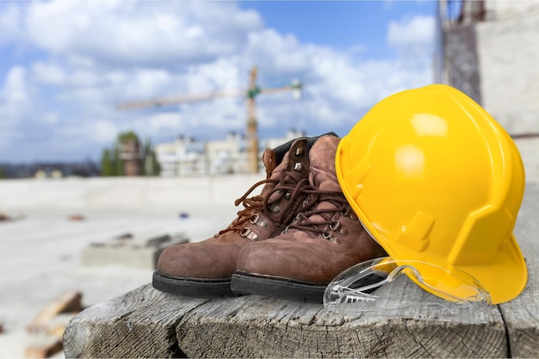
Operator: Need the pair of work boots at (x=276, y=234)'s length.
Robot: Around 27.2 centimeters, longest side.
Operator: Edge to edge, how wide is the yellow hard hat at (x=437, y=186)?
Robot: Probably around 21.6 centimeters.
